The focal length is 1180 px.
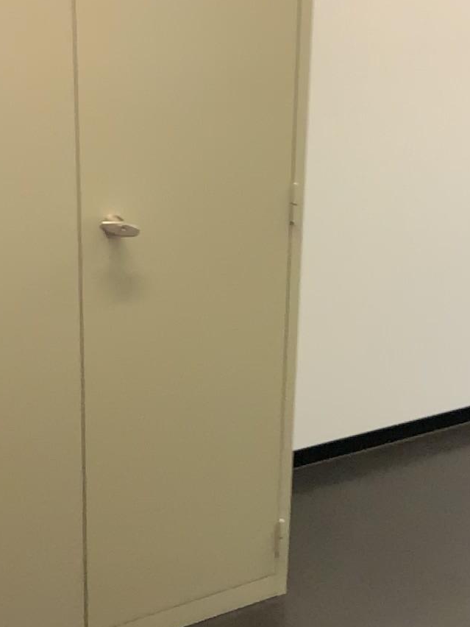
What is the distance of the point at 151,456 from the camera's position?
246cm

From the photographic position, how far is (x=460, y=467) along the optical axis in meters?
3.39

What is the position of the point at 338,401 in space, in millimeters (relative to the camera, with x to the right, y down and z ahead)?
(295, 249, 3326)

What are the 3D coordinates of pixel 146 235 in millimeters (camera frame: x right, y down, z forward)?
(-170, -149, 2284)

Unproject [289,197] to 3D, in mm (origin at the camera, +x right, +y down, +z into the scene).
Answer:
(112, -240, 2423)

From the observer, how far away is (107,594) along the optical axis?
8.29 ft

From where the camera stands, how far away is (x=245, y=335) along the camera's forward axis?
8.15ft

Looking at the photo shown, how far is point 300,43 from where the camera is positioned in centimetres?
232

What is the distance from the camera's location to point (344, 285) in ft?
10.5

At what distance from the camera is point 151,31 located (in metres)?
2.15

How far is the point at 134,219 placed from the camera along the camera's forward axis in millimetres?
2261

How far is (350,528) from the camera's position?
306 centimetres
